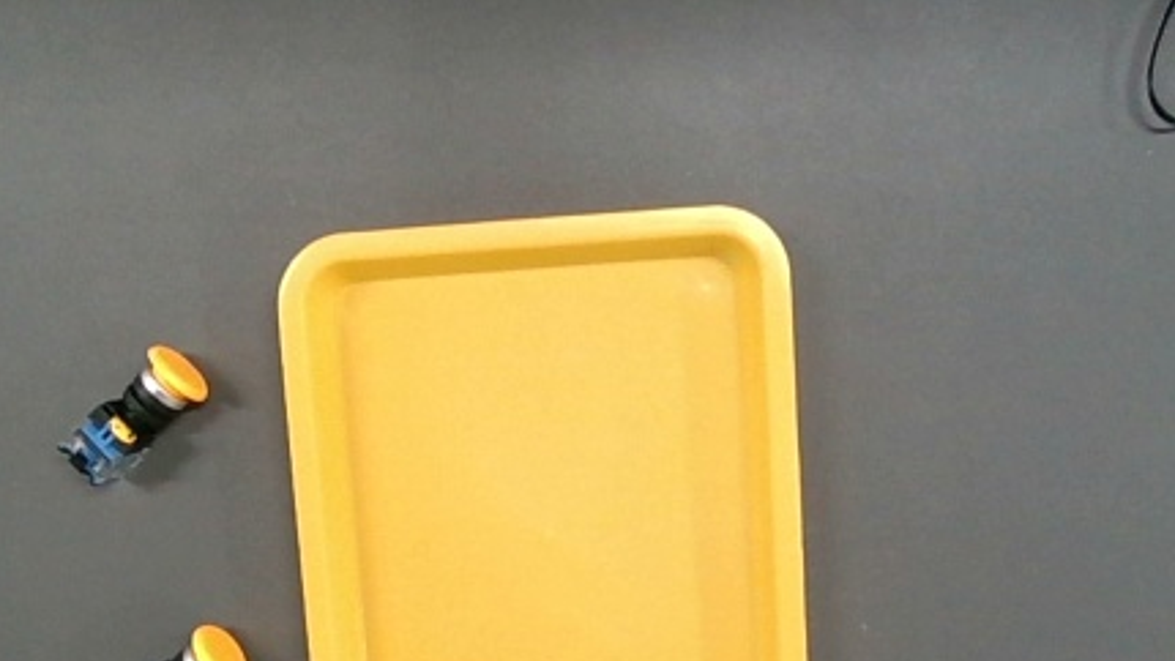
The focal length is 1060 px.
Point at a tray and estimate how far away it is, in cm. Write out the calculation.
Pixel: (542, 408)
Edge pixels: (301, 545), (800, 516)
Size in pixels = sqrt((800 - 301)^2 + (545 - 516)^2) = 500 px
True size: about 26.4 cm
Depth = focal length * true size / size in pixels = 1060 * 26.4 / 500 = 56.0 cm
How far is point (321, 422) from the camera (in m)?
0.57
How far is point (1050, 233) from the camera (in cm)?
55.3
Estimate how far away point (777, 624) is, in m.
0.56
